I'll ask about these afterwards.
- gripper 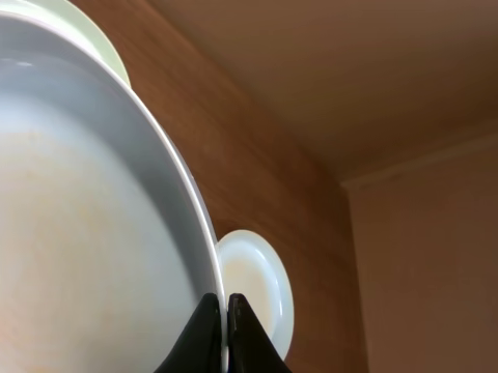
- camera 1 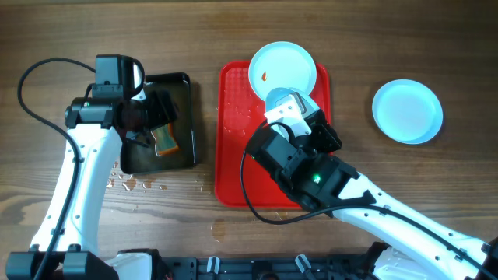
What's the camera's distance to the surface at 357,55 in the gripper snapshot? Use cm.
55.0 cm
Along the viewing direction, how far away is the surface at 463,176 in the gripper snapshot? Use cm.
70.1 cm
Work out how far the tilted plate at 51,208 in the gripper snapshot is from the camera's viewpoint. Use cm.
12.3 cm
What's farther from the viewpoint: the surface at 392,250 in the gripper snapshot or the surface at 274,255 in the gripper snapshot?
the surface at 392,250 in the gripper snapshot
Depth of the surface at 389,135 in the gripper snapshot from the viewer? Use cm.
70.8 cm
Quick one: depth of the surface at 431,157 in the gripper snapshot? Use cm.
74.5 cm
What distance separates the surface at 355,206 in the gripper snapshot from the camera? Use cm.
81.9 cm
